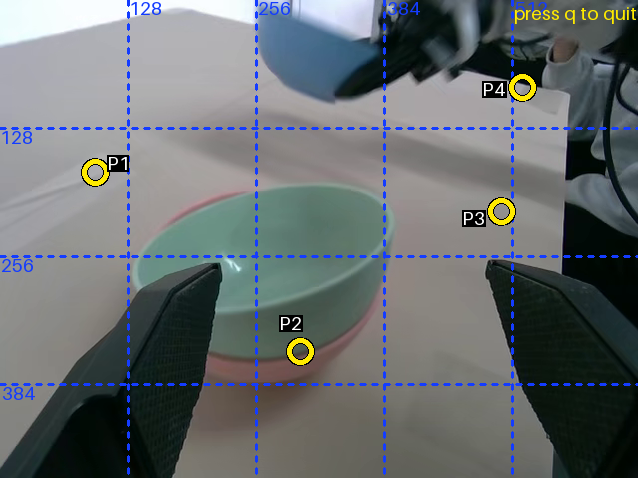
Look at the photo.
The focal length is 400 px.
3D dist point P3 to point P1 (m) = 0.405
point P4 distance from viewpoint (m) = 0.749
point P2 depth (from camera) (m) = 0.179
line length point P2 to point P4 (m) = 0.779
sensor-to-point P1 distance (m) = 0.390
